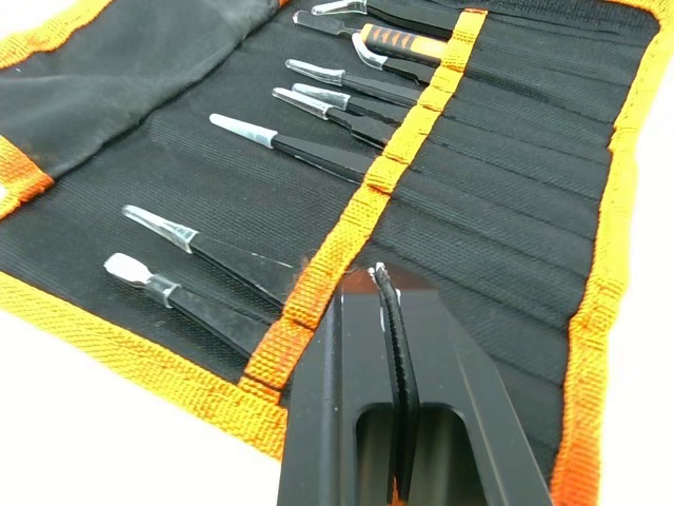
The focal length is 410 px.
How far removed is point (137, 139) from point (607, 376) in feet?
0.516

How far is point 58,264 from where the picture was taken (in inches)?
4.42

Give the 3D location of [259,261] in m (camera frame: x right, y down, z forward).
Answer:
(-0.021, 0.003, 0.112)

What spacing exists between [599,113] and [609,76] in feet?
0.075

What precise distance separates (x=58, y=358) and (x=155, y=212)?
0.047 meters

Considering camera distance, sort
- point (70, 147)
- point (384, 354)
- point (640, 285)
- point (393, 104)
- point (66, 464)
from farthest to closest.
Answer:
point (393, 104) → point (70, 147) → point (640, 285) → point (66, 464) → point (384, 354)

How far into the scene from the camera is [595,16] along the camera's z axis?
0.560 feet

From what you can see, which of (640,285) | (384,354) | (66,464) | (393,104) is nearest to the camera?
(384,354)

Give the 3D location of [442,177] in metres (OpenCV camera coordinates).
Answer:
(0.034, -0.023, 0.132)

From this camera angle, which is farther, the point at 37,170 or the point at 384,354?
the point at 37,170

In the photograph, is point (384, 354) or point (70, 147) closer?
point (384, 354)

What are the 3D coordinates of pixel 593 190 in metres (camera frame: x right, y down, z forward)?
(0.082, -0.019, 0.129)

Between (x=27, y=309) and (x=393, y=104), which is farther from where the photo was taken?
(x=393, y=104)

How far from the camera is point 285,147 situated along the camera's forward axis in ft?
0.453

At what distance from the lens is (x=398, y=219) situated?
0.122m

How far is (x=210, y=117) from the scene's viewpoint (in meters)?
0.149

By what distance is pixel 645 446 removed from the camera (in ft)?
0.290

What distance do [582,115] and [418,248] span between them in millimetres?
90

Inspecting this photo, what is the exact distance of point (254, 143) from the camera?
0.461 ft

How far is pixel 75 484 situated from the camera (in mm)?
86

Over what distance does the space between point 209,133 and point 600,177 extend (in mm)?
132

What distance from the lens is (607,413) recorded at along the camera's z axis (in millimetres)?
93

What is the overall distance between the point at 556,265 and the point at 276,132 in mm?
98
